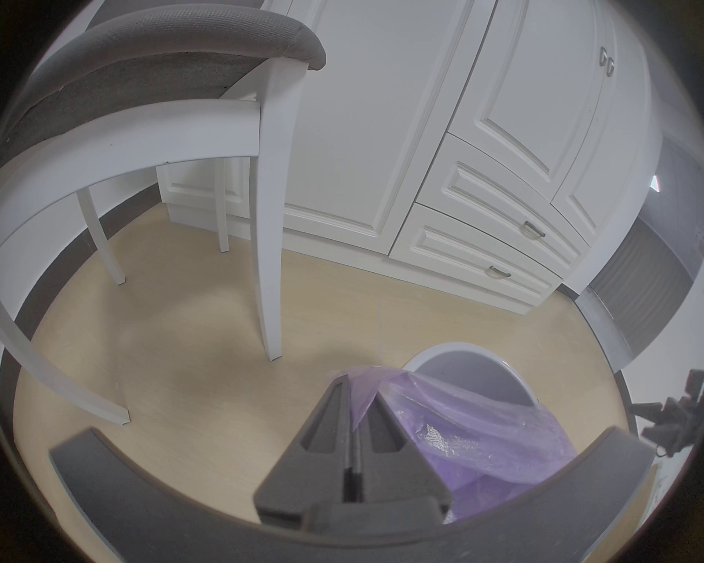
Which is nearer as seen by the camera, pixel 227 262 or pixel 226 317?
pixel 226 317

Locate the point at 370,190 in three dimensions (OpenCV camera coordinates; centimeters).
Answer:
(4.5, -22.4, 43.4)

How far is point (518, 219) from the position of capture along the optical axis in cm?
42.5

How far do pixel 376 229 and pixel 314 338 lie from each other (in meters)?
0.32

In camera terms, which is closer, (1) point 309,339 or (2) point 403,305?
(1) point 309,339

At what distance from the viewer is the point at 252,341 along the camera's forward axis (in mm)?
351

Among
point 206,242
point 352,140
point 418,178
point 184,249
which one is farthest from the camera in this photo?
point 206,242

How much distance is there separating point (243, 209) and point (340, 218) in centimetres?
28.5

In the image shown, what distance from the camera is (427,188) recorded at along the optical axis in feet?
1.36

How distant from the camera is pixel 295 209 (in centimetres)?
48.4

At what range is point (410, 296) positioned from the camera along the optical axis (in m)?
0.60

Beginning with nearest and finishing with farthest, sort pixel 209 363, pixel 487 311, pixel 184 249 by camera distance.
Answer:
pixel 209 363
pixel 184 249
pixel 487 311

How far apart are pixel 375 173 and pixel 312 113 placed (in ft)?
0.64

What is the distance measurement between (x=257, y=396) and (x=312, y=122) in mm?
554

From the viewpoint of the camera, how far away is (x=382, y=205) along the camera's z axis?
45.9 cm

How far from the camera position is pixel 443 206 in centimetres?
44.1

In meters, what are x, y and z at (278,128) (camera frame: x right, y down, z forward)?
(-0.051, -0.107, 0.105)

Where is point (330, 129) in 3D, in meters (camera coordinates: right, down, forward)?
(-0.046, -0.331, 0.343)

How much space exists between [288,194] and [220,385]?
0.46m

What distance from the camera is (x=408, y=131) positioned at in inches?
13.09

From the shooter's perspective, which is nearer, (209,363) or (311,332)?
(209,363)

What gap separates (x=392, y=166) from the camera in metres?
0.39

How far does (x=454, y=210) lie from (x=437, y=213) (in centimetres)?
4.8
